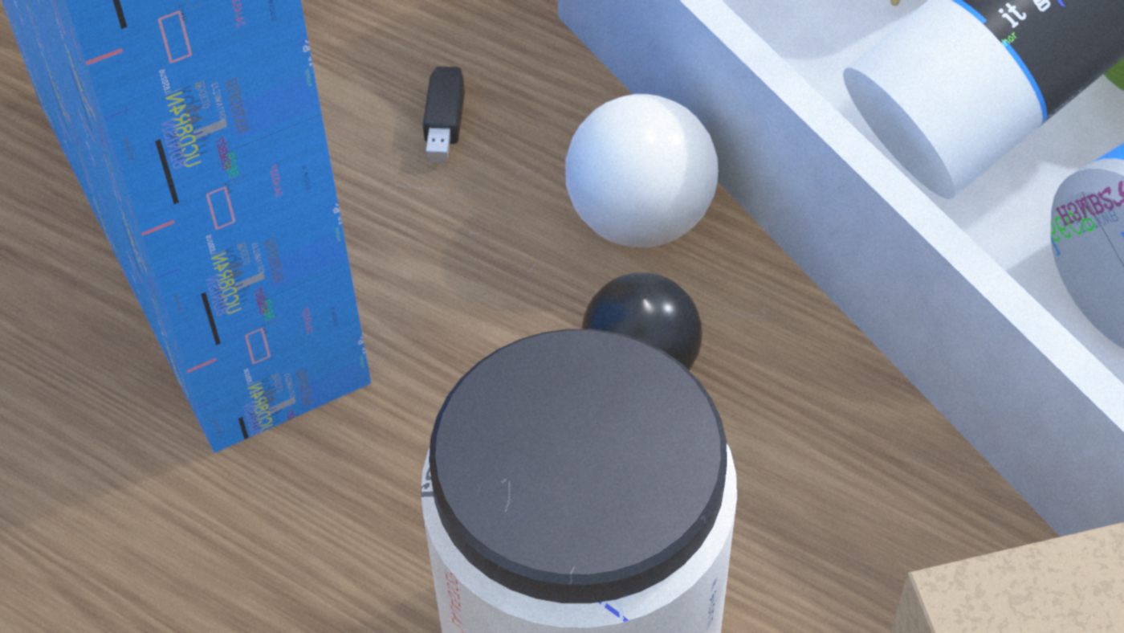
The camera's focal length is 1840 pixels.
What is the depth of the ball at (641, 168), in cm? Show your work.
Actual size ~ 5.6 cm
Opposite edges: (641, 94), (641, 247)
Size in the image = 247 - 94 = 153 px
Distance from the camera = focal length * actual size / size in the image = 1840 * 5.6 / 153 = 67.3 cm
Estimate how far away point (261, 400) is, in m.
0.64
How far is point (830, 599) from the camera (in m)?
0.61
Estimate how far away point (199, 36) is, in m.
0.50
